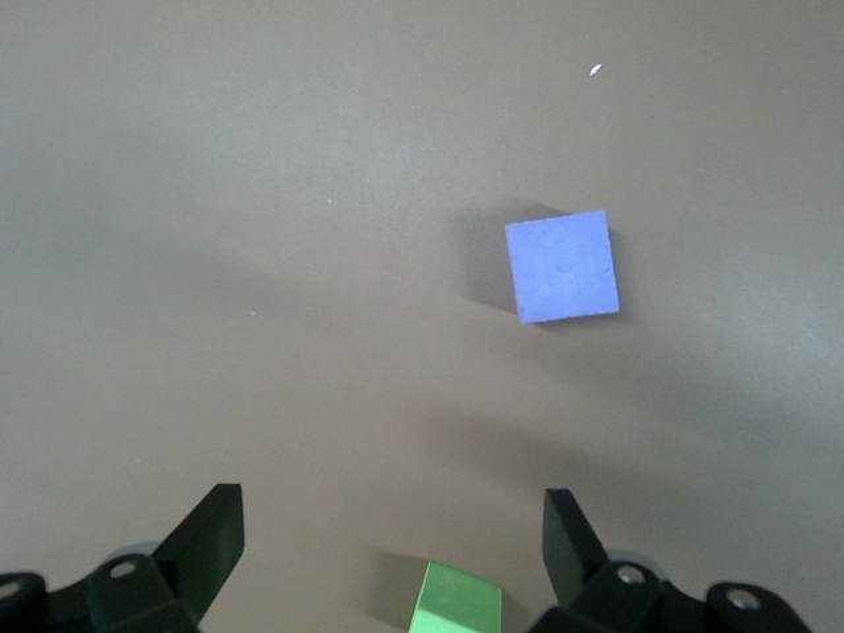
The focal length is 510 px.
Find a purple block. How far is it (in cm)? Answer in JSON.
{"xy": [561, 256], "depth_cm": 30.8}
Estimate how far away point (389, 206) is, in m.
0.378
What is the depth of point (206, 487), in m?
0.429
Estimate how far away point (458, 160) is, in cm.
36.7
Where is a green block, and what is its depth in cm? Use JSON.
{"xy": [458, 603], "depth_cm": 37.1}
